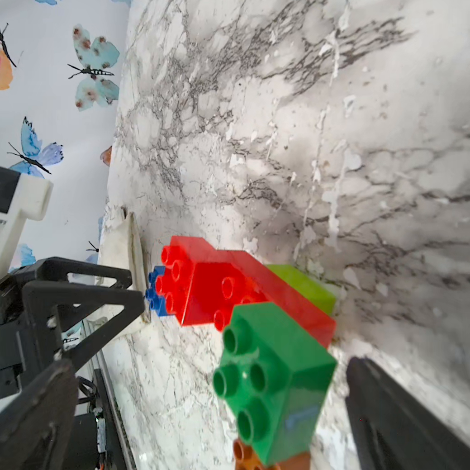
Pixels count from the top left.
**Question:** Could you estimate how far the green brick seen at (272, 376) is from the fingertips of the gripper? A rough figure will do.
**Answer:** 0.02 metres

